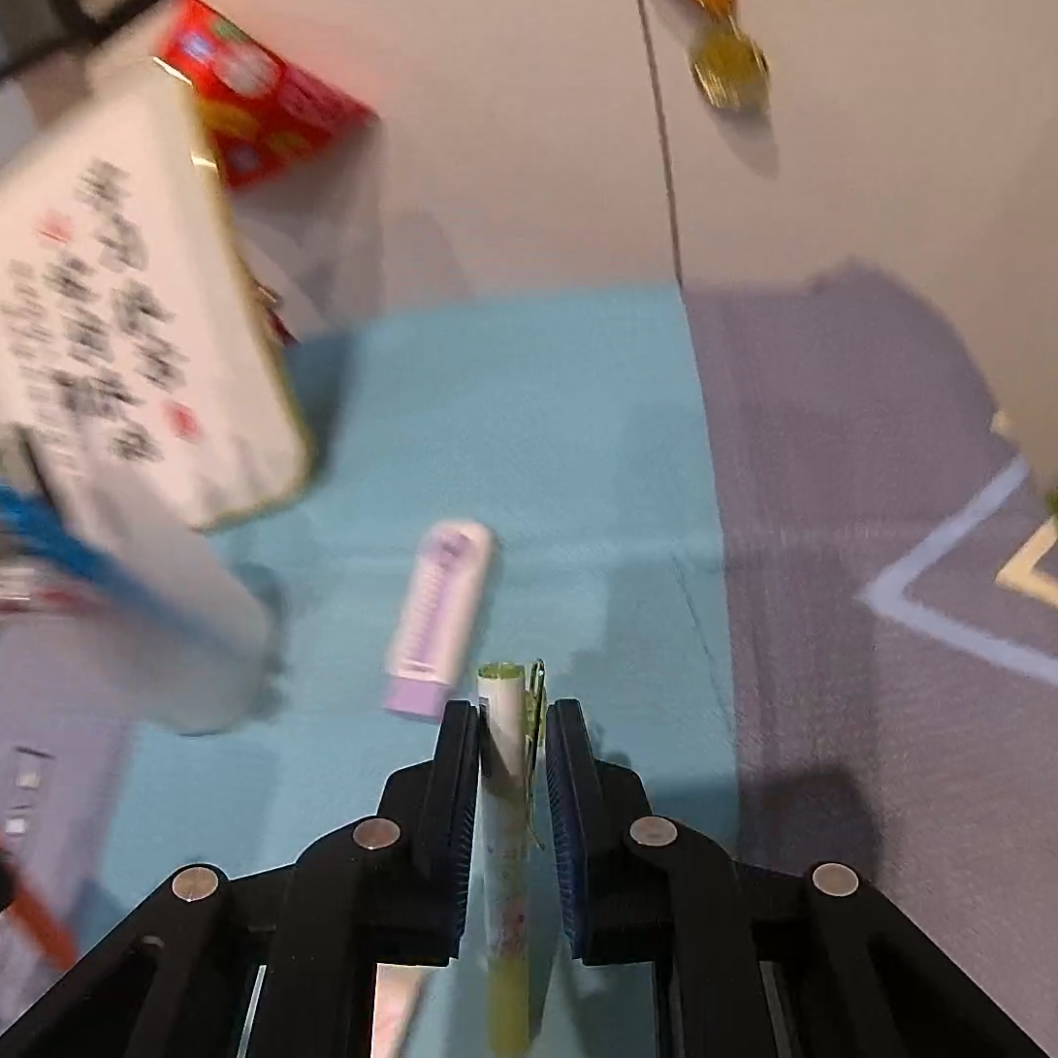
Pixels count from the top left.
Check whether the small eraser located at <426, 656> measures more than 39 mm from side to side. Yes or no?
No.
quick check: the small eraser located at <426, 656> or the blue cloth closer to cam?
The small eraser.
